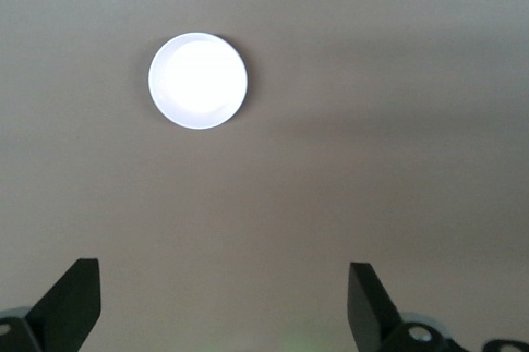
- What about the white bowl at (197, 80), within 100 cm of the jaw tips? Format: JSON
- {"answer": true}
